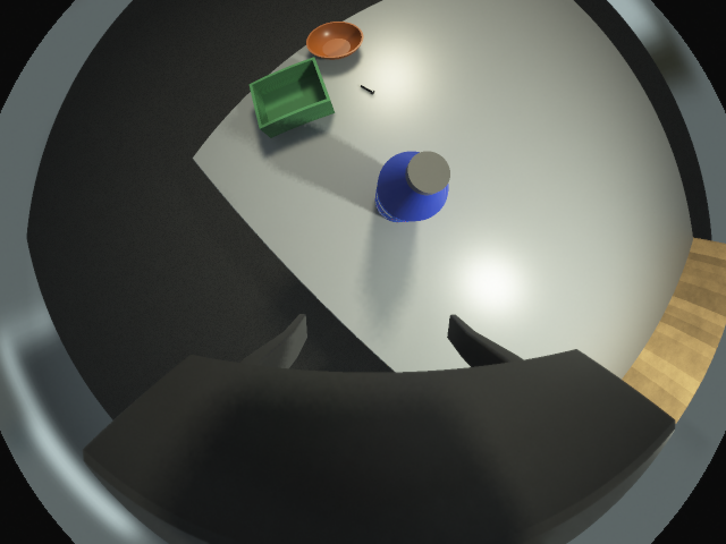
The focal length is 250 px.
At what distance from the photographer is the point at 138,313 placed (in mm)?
1329

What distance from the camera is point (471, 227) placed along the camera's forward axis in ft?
1.164

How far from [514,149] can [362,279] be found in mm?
341

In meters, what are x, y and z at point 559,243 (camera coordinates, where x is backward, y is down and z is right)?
(-0.352, -0.053, 0.364)

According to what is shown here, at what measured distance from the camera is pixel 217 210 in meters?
1.172

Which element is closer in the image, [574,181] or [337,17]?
[574,181]

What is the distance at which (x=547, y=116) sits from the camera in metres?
0.306

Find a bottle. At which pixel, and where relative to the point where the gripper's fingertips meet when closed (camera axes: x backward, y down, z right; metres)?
(421, 178), offset (0.001, -0.099, 0.029)

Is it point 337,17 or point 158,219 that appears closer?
point 337,17

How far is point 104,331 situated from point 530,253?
306.7cm

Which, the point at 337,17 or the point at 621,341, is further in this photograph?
the point at 337,17

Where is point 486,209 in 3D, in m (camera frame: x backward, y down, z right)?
(-0.348, -0.100, 0.195)

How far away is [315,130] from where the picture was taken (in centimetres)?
33.3

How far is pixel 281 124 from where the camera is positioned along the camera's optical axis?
30.5 cm

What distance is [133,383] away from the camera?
1.499m

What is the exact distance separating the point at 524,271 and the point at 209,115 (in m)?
1.673

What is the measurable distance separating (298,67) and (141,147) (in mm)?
1792

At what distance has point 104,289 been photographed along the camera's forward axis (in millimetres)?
1314

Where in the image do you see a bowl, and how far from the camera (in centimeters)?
(335, 40), 29.2 centimeters

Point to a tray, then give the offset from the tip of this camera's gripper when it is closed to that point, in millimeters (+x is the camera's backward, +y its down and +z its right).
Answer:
(289, 98), offset (-164, -319, -129)
